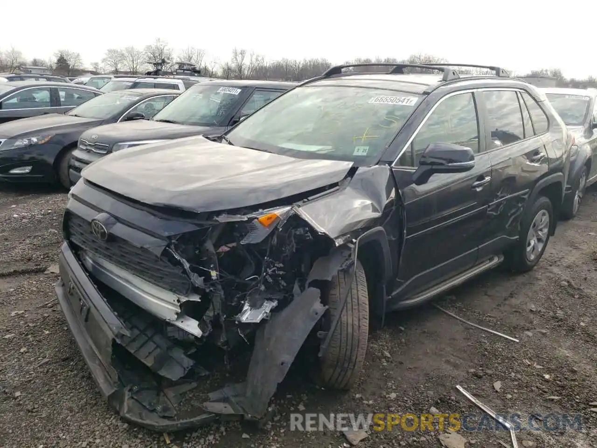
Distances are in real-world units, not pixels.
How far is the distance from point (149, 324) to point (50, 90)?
898 cm

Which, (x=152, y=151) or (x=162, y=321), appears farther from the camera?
(x=152, y=151)

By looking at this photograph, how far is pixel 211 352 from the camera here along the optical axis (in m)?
2.76

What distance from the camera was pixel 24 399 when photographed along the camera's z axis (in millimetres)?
2775

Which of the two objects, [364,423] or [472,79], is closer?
[364,423]

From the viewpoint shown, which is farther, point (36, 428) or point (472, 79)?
point (472, 79)

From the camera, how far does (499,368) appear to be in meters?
3.37

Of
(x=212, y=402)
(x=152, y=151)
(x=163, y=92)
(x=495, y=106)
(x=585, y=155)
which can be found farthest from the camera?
(x=163, y=92)

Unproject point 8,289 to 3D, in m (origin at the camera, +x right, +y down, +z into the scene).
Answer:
(-2.41, 0.54, 4.06)

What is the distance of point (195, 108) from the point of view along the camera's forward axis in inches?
287

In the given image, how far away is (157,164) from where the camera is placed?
3.08 meters

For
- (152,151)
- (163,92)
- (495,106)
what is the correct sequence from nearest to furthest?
(152,151)
(495,106)
(163,92)

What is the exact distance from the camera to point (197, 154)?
3.36 meters

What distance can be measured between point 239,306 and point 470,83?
276cm

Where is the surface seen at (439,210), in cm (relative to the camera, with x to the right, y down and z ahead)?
(100, -10, 347)

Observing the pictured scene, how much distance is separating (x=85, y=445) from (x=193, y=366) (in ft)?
2.11

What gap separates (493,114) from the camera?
4.15 metres

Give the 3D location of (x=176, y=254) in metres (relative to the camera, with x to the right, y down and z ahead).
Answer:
(-0.61, 0.15, 2.43)

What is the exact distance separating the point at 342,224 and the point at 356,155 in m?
0.76

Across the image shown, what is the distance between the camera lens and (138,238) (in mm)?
2498

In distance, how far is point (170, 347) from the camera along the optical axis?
262 cm

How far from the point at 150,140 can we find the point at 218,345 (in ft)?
14.6

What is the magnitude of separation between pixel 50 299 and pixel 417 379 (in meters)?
2.88
